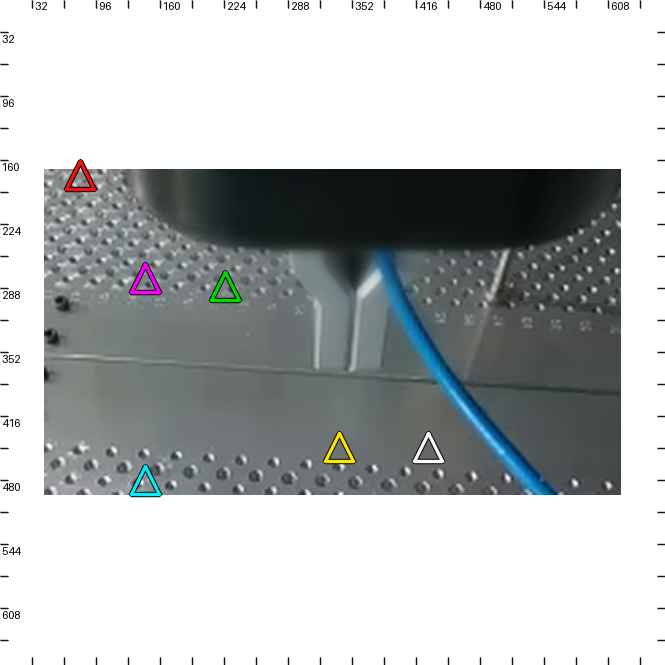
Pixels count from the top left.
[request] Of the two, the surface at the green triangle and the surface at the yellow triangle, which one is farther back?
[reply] The surface at the green triangle
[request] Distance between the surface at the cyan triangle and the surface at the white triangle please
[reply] 174 millimetres
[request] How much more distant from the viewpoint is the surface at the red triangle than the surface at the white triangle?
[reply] 140 millimetres
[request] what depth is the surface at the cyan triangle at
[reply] 487 millimetres
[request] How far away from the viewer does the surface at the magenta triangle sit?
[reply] 587 millimetres
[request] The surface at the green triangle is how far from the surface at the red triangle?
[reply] 171 millimetres
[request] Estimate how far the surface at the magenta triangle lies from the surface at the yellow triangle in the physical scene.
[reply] 195 millimetres
